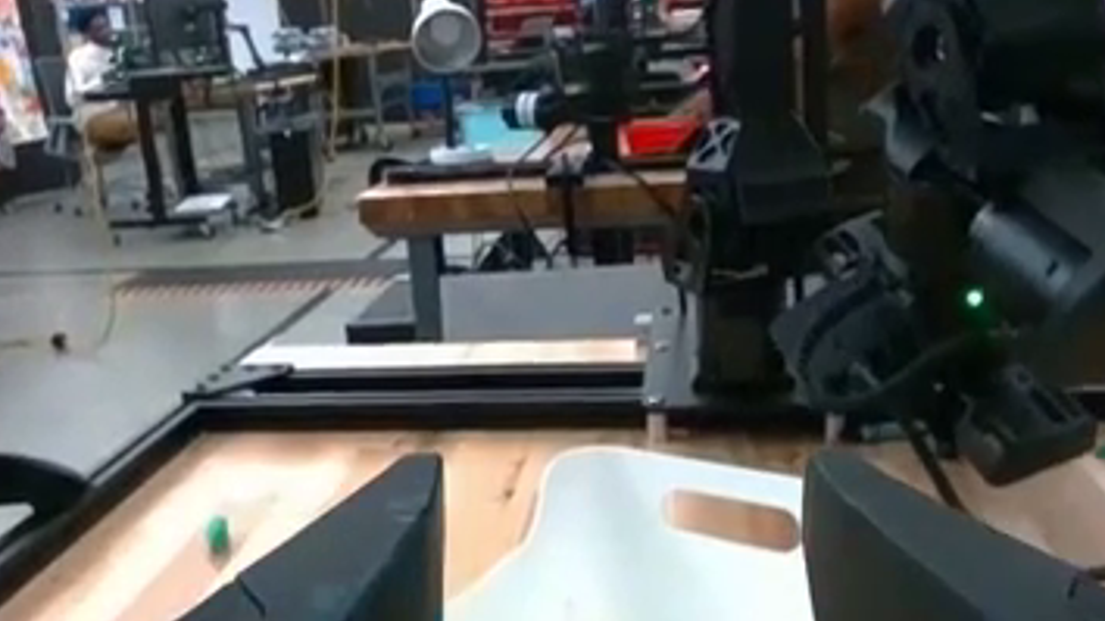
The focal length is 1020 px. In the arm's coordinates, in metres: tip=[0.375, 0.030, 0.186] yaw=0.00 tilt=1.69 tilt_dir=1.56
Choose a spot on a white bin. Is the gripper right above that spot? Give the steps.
White bin: at (625, 603)
Spot straight below the gripper: below the image
Gap right in the image ≈ 0.014 m
Gap up in the image ≈ 0.268 m
Image right, in the arm's axes = (cos(yaw), sin(yaw)) = (cos(0.00), sin(0.00)) = (1.000, 0.000)
Image up, in the arm's axes = (-sin(yaw), cos(yaw)) = (0.000, 1.000)
Move = gap right * image right + gap up * image up = 0.014 * (1.000, 0.000) + 0.268 * (0.000, 1.000) = (0.014, 0.268) m
Goal = tip + move = (0.375, 0.030) + (0.014, 0.268) = (0.389, 0.298) m
Distance to move = sqrt(0.014^2 + 0.268^2) = 0.268 m
Lined up (within 0.02 m)? 0.268 >= 0.02, so no
